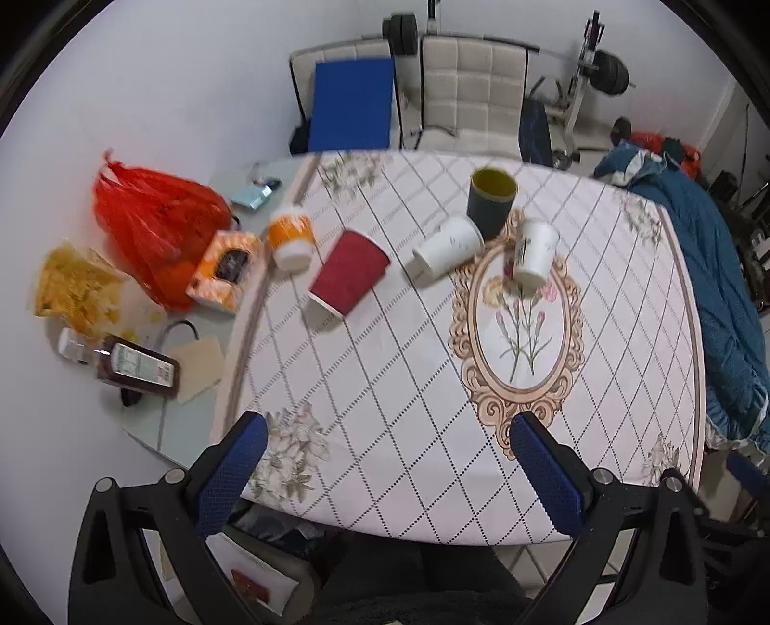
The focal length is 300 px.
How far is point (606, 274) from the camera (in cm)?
43.4
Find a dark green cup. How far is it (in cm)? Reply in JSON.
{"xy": [493, 189], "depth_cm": 41.5}
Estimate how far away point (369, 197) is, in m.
0.532
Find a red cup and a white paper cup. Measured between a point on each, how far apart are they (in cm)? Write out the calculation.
Red cup: pixel (356, 263), depth ≈ 40.7 cm
White paper cup: pixel (458, 239), depth ≈ 40.6 cm
Gap in the image plane ≈ 15.0 cm
Depth gap = 40.7 - 40.6 = 0.1 cm
Straight-line distance = sqrt(gap in the image plane^2 + depth gap^2) = sqrt(15.0^2 + 0.1^2) = 15.0 cm
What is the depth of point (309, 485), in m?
0.368
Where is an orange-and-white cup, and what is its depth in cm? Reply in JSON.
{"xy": [289, 231], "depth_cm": 43.7}
